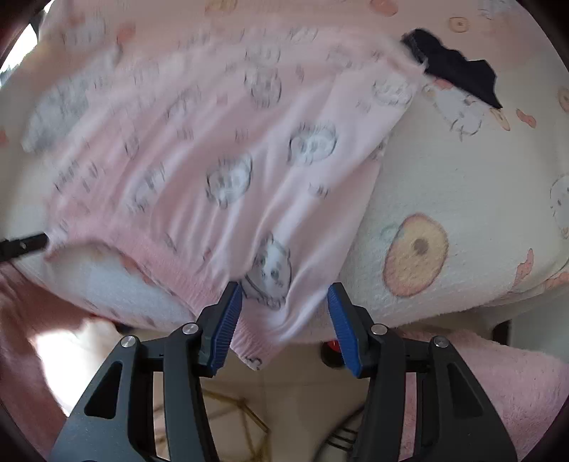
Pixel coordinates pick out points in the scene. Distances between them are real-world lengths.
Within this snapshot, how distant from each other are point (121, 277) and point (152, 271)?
38 millimetres

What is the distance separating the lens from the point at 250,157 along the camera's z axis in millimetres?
126

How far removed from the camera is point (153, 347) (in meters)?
0.062

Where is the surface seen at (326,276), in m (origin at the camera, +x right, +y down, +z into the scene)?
(0.023, 0.020, 0.113)

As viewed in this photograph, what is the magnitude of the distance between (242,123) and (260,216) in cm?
6.7

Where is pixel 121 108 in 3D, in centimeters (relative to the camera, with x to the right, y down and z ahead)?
(-16.7, -13.5, 14.8)

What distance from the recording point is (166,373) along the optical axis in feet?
0.164

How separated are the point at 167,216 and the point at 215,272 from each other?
4.8cm

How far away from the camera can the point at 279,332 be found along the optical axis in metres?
0.111

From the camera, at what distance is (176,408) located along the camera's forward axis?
3.9cm

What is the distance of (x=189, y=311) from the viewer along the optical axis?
11.8 cm

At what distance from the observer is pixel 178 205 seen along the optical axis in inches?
4.84

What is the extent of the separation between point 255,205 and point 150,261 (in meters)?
0.074

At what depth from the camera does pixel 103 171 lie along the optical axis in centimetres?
13.1

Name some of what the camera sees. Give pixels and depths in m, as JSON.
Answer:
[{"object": "pink garment", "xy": [221, 149], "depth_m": 0.127}]
